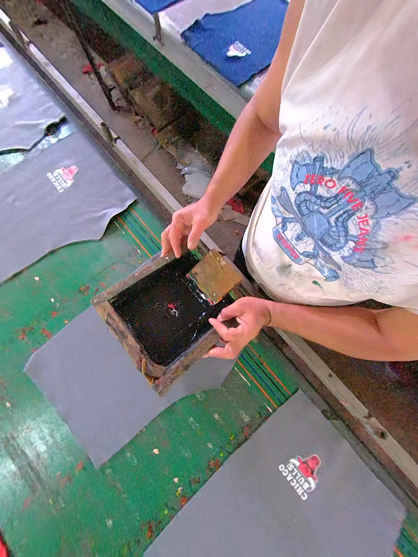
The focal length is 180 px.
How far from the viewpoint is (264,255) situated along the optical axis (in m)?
0.373

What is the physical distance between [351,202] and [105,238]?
553mm

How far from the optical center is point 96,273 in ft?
1.609

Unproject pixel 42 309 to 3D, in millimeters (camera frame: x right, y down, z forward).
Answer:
(-442, 82, 467)

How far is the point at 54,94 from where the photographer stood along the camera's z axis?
61.2 cm

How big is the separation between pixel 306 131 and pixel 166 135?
181.9 cm

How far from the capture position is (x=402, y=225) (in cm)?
18.1

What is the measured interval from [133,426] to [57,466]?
0.198 metres

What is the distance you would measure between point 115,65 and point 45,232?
1.429 metres

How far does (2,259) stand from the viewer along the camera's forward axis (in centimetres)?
48.8

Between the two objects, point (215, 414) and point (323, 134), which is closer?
point (323, 134)

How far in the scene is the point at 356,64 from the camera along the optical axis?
0.538 ft

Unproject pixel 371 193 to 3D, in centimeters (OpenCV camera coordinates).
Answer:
(17.8, -9.3, 19.3)

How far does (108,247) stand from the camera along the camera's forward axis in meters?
0.502

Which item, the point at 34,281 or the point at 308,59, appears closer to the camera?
the point at 308,59

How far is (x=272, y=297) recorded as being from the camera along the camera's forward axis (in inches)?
17.33

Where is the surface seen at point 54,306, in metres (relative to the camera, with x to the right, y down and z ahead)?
(-0.411, 0.073, 0.470)

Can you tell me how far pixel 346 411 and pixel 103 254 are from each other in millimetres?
755

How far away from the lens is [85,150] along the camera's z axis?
1.825ft

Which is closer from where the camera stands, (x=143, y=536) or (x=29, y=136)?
(x=143, y=536)

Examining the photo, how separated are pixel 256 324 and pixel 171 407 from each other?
293mm

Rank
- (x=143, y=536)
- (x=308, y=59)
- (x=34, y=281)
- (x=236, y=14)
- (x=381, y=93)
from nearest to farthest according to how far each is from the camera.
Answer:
(x=381, y=93) < (x=308, y=59) < (x=143, y=536) < (x=34, y=281) < (x=236, y=14)

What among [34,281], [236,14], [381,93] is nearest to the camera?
[381,93]
